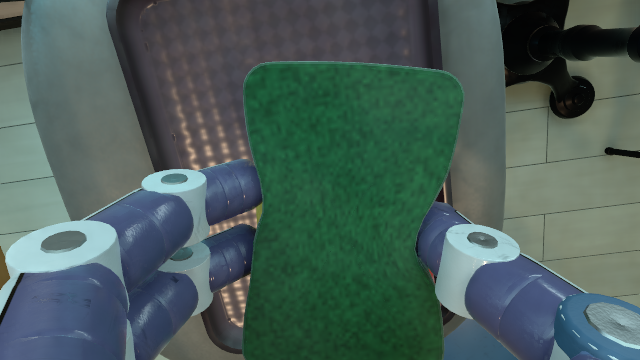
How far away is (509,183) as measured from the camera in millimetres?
1133

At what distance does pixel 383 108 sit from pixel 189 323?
16.70 inches

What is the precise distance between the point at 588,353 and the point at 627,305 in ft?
0.06

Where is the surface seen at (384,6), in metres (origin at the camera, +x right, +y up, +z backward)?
(0.056, 0.150, -0.340)

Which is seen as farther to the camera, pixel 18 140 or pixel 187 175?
pixel 18 140

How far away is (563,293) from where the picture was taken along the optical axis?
0.08 m

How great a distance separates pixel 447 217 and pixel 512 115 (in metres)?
1.09

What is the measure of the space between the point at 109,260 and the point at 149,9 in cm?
33.6

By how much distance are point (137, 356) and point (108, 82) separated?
348 millimetres

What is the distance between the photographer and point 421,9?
33.0cm

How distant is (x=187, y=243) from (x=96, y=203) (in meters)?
0.36

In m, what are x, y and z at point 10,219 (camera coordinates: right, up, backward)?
(-0.944, -0.121, -1.203)

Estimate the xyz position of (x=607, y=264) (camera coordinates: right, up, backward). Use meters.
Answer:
(0.882, -0.259, -1.210)

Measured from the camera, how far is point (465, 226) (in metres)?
0.11

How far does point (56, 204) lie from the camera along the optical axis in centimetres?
118.4

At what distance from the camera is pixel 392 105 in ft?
0.37

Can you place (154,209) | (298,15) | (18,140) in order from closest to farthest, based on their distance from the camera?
1. (154,209)
2. (298,15)
3. (18,140)

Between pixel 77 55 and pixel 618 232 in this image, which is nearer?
pixel 77 55

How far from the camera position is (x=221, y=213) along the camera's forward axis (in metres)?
0.11

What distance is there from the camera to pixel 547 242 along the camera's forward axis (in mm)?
1191

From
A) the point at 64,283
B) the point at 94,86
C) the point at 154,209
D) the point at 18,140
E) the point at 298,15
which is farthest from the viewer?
the point at 18,140

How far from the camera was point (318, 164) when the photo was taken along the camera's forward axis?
0.12 m

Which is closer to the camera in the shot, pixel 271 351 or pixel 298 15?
pixel 271 351
